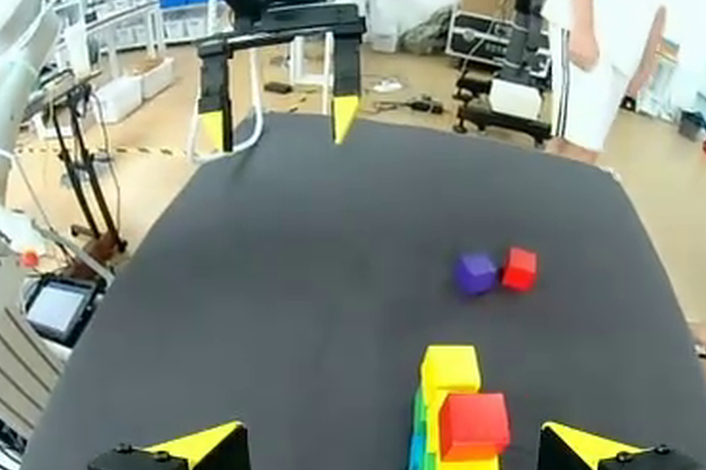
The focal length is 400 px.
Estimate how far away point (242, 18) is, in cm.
24.2
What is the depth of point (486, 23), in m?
2.75
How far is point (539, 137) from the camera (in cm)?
227.7
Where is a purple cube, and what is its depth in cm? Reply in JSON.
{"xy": [474, 269], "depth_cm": 39.5}
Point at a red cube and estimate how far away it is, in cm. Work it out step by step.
Position in the image: (474, 425)
Endpoints: (440, 427), (509, 427)
Size in the image = 509 − 440 = 69 px
Actual size ≈ 3.5 cm
Distance = focal length × actual size / size in the image = 400 × 3.5 / 69 = 20.3 cm
